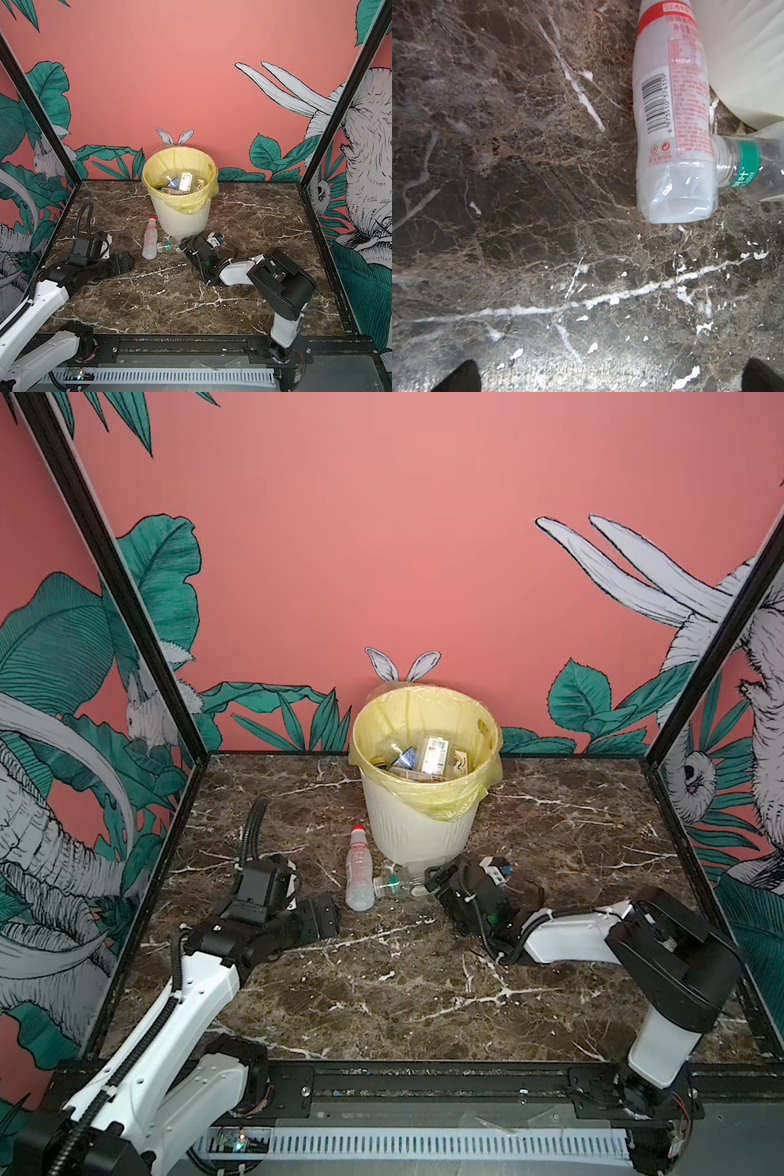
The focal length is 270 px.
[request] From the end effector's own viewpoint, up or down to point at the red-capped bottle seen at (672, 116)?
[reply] up
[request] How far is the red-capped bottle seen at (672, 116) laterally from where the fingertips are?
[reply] right 4.0 cm
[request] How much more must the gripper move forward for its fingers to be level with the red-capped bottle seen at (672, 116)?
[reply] 12.0 cm
